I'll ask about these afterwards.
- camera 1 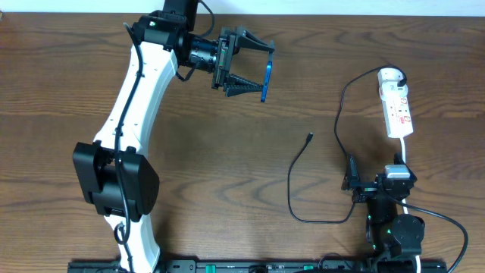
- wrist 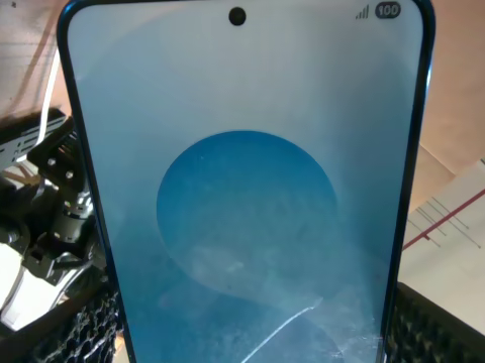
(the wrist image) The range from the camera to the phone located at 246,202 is 8cm.
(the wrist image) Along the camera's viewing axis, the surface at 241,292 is 9cm out.
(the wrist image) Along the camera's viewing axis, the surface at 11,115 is 51cm out.
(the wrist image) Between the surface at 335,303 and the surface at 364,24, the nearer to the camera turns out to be the surface at 364,24.
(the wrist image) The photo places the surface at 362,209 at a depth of 8cm.
